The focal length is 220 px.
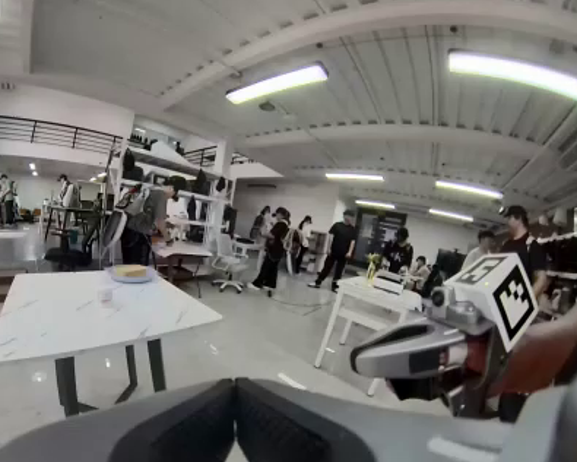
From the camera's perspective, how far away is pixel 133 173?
237.3cm

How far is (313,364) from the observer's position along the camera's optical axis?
180.2cm

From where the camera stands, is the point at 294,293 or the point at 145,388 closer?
the point at 145,388

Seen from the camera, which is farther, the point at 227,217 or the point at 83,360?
the point at 227,217

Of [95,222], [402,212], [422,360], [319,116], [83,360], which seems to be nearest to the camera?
[422,360]

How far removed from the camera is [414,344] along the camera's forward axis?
174mm

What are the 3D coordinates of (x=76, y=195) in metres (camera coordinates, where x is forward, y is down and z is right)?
(2.654, -0.800, -3.462)

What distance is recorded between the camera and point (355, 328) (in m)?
2.95

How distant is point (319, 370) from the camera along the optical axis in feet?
5.63

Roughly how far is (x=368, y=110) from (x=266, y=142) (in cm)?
199.1

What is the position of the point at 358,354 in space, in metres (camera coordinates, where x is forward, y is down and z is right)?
(0.188, 0.111, 0.071)

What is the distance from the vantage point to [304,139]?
3.93m

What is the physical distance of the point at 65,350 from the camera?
28.1cm

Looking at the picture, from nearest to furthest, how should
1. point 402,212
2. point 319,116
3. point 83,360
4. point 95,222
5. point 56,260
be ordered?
point 83,360, point 56,260, point 95,222, point 319,116, point 402,212

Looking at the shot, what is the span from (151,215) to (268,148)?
3449 mm

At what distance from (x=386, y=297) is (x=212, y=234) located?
3360mm

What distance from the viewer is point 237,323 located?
225.4 centimetres

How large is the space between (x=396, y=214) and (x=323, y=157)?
3029mm

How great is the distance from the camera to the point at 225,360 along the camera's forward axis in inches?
59.59

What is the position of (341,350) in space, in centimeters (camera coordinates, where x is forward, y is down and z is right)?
(220.5, 124.9, 62.3)

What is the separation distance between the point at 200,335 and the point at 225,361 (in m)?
0.45

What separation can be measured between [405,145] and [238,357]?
403.2 cm

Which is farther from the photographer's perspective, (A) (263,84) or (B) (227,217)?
(B) (227,217)
